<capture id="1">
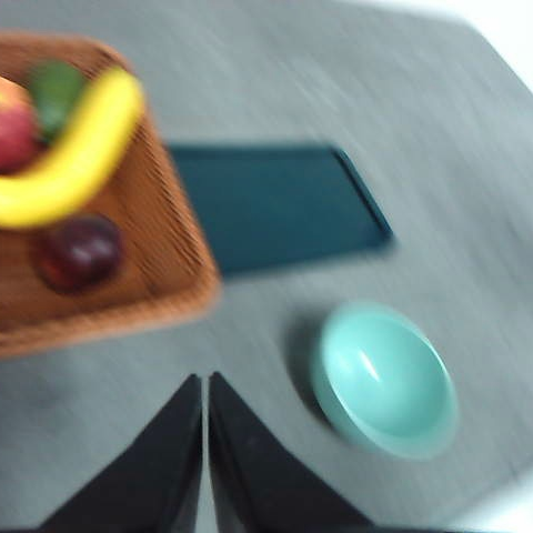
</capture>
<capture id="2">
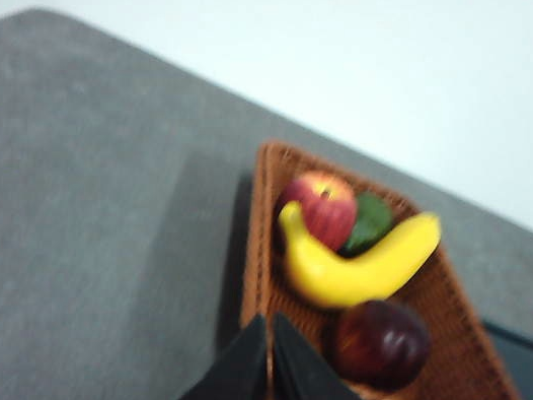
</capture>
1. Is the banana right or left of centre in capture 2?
Right
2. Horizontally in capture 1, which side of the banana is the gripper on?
Right
